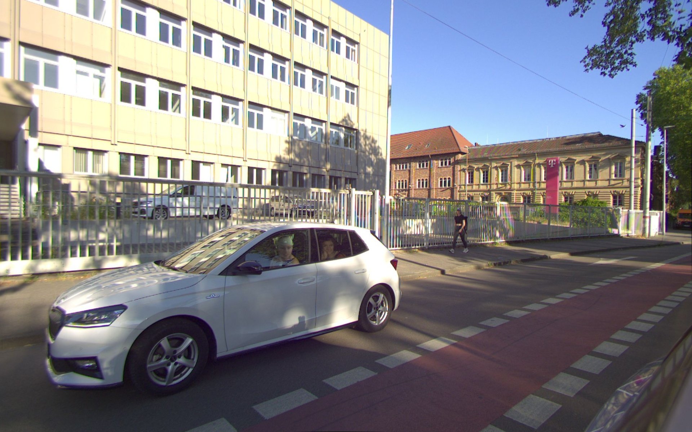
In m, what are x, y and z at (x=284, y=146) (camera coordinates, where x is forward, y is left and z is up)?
(32.53, 5.13, 5.73)

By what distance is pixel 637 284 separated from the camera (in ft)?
25.6

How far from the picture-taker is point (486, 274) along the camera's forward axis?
920cm

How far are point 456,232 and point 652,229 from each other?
23.7 meters

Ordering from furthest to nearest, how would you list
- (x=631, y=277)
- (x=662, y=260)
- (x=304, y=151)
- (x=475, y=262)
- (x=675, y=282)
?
(x=304, y=151)
(x=662, y=260)
(x=475, y=262)
(x=631, y=277)
(x=675, y=282)

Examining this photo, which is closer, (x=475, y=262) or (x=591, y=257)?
(x=475, y=262)

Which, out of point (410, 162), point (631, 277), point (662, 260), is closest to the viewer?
point (631, 277)

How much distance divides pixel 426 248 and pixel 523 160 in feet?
158

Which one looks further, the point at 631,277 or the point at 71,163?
the point at 71,163

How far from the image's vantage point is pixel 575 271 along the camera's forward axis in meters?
9.74

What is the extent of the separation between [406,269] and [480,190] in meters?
53.9

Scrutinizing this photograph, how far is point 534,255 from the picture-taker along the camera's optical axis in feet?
42.2

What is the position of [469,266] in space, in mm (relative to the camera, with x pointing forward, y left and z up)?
(10374, -3716, -1517)

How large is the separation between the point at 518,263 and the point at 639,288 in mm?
4055

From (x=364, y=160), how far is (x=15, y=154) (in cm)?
2920

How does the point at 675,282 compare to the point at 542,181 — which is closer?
the point at 675,282

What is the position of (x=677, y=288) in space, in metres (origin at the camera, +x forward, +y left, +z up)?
(7.40, -6.95, -1.53)

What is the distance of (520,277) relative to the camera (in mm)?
8873

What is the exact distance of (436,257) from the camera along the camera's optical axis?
11.3 meters

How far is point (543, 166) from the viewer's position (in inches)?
2052

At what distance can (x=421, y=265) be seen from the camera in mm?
9902

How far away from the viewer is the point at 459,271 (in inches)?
386

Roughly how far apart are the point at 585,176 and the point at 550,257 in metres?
43.6
